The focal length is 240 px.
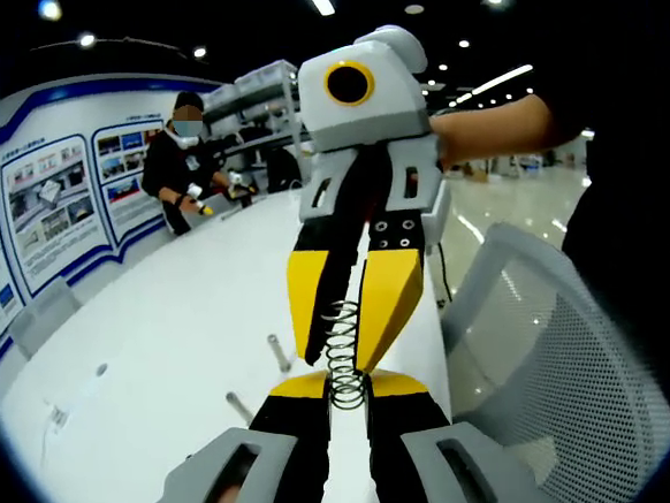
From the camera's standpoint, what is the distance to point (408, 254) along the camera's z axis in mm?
90

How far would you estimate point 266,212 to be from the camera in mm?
1203

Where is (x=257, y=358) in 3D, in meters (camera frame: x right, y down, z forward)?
(-0.113, 0.154, 0.316)

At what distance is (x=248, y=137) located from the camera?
7.047ft

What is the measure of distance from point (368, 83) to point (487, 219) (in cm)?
283.3

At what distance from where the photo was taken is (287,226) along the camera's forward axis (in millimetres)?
892

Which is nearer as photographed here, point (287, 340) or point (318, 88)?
point (318, 88)

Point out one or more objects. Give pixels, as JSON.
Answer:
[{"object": "grey mesh chair", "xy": [563, 366]}]

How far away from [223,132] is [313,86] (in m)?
3.48

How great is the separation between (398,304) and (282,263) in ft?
1.77

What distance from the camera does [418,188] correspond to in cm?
11.0

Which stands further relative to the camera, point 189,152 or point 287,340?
point 189,152

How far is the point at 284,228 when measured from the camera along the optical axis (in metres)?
0.88

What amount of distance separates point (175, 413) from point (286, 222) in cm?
79.8

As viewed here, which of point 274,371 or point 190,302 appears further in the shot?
point 190,302

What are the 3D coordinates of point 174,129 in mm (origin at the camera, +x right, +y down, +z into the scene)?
(-964, -735, 1092)

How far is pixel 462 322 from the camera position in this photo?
0.29 m

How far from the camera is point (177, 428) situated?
19.7 cm
